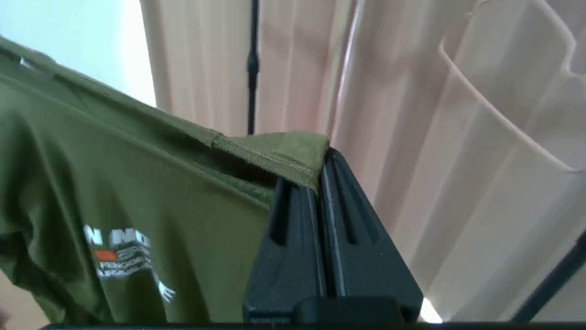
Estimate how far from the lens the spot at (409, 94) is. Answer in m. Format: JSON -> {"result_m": 0.76}
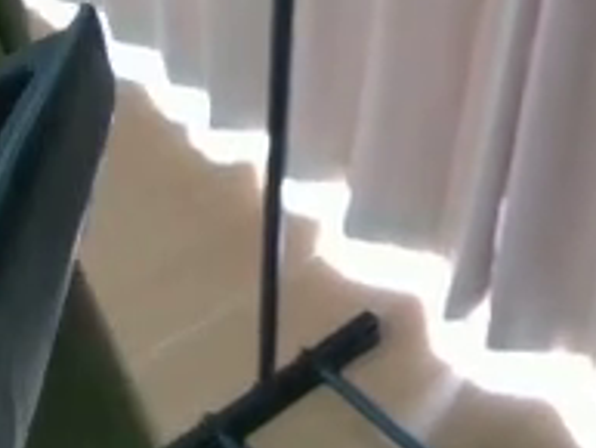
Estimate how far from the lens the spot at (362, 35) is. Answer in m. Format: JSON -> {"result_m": 1.18}
